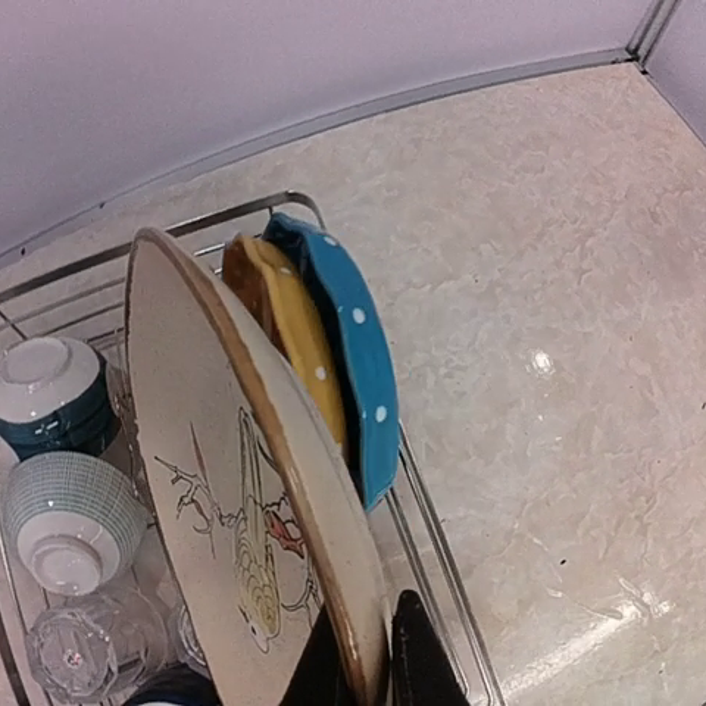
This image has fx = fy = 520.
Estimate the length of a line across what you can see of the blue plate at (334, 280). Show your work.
Actual size ≈ 14.0 cm
Edge pixels: (301, 221), (394, 476)
Size in pixels = √((394 − 301)² + (476 − 221)²) = 271 px
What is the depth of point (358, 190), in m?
0.500
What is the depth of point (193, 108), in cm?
45.7
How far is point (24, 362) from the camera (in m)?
0.315
